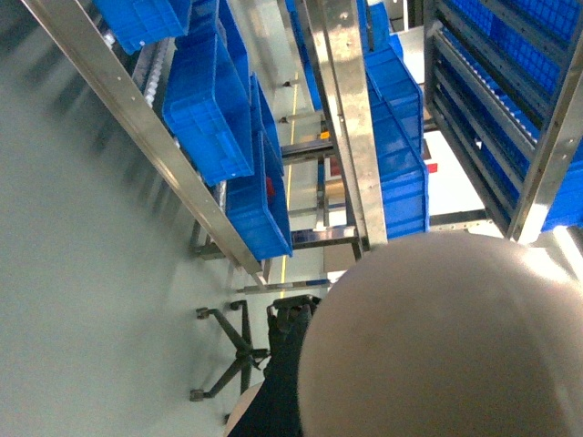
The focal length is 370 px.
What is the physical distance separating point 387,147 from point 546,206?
0.54 metres

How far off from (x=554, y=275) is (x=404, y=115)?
1.59 m

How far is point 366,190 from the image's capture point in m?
1.17

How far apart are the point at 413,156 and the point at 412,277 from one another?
1.21 m

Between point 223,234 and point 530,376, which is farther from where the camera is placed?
point 223,234

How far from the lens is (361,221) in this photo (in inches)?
50.95

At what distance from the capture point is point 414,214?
4.374 feet

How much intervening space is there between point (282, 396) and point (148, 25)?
103.6cm

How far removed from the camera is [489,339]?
0.215 feet

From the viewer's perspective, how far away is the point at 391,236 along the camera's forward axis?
1420mm

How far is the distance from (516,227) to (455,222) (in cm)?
27.7

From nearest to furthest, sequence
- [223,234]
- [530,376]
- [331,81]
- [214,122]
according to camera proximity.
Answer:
[530,376], [331,81], [214,122], [223,234]

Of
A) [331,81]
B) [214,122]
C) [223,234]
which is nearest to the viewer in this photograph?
[331,81]

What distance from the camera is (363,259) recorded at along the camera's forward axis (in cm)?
8.9

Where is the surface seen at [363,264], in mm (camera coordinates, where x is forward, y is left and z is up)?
(86, -15, -9)

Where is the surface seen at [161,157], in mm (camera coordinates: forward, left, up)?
(1098, 416, 216)

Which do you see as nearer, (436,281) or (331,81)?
(436,281)

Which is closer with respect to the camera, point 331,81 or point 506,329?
point 506,329

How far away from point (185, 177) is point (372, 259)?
116.2 centimetres

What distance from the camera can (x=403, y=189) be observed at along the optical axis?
4.009 feet

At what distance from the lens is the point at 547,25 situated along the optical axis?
940 millimetres

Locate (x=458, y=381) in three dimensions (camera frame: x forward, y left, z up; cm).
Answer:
(6.3, -2.8, -2.7)

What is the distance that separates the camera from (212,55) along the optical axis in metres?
1.12
